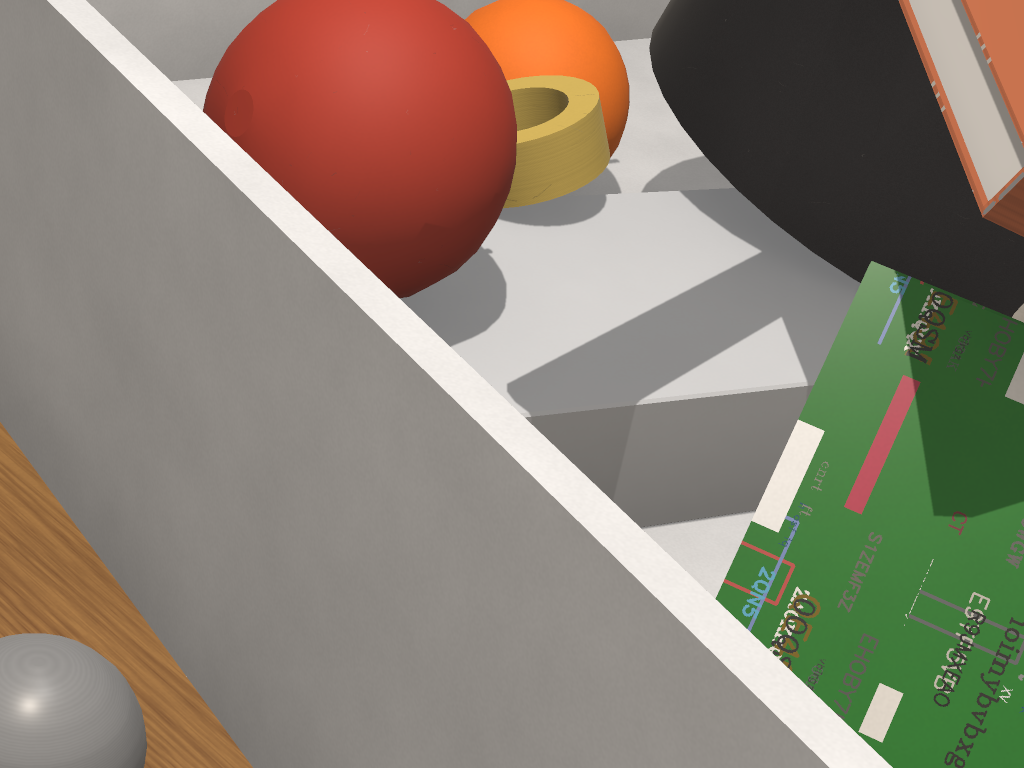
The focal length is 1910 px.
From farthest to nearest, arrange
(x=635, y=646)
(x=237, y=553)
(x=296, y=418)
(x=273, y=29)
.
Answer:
(x=273, y=29) > (x=237, y=553) > (x=296, y=418) > (x=635, y=646)

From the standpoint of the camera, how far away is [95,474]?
447mm

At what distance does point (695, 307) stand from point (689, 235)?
0.140ft

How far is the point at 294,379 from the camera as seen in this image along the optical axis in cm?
36.2

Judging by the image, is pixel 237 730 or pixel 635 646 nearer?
pixel 635 646

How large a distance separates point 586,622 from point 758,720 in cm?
3.9

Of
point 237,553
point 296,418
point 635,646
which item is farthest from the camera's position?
point 237,553

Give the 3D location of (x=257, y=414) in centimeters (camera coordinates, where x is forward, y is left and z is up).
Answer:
(37.6, 5.0, -0.6)

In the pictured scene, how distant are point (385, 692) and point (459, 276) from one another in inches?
7.00

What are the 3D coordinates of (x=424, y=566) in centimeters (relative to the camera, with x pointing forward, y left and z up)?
(33.6, 1.5, -3.2)

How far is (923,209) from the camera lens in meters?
0.53

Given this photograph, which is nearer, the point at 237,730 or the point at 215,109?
the point at 237,730

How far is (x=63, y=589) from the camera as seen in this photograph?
1.447 ft

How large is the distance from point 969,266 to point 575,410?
14.2cm

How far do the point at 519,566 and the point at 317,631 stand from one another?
74mm

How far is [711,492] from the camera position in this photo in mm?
506

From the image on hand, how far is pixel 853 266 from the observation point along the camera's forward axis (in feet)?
1.78

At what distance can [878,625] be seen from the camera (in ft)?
1.25

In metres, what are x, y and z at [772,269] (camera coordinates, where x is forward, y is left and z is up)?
(0.550, -0.075, 0.033)

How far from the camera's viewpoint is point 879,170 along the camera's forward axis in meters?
0.53

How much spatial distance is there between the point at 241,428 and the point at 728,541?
0.17m

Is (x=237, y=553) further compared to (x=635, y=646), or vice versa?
(x=237, y=553)

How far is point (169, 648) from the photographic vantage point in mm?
430
